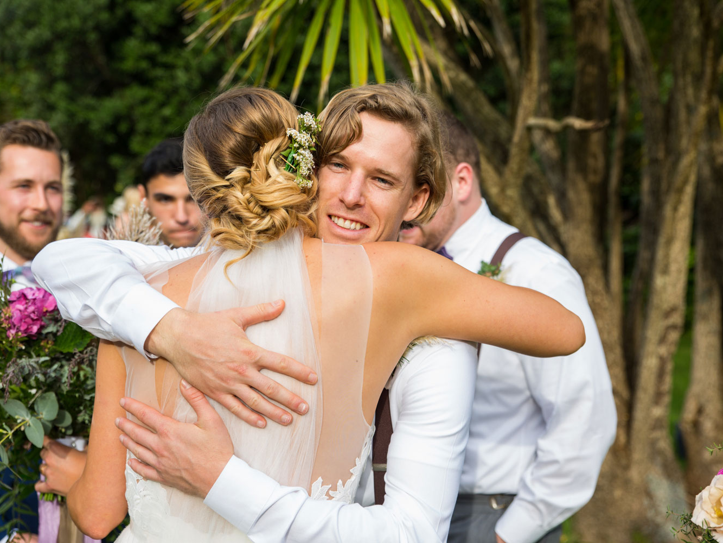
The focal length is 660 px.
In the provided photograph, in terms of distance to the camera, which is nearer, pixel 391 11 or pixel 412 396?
pixel 412 396

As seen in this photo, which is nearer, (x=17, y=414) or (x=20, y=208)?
(x=17, y=414)

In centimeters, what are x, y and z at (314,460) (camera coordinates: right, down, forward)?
(-11, 46, 160)

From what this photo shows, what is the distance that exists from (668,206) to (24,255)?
4305mm

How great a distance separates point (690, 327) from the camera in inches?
550

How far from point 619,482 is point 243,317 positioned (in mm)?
4719

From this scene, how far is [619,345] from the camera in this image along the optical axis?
5350 mm

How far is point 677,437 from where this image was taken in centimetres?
723

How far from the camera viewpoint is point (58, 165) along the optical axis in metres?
3.75

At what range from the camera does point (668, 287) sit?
5001 millimetres

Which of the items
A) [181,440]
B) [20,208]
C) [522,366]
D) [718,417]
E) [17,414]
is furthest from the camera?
[718,417]

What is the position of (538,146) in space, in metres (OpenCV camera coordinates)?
(1.51, -1.06, 5.60)

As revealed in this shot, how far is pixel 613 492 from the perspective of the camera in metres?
5.32

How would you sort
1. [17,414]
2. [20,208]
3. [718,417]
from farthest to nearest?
[718,417], [20,208], [17,414]

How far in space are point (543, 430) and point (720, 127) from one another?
12.9 ft

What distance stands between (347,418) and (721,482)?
0.92 m

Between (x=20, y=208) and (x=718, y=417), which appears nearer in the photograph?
(x=20, y=208)

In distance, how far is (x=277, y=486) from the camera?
154 centimetres

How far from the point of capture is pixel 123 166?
42.2 ft

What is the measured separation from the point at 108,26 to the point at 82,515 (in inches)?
490

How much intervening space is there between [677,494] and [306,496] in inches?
188

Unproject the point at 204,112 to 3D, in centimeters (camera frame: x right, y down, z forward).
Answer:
(-40, -40, 167)

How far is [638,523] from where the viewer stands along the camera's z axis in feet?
17.3
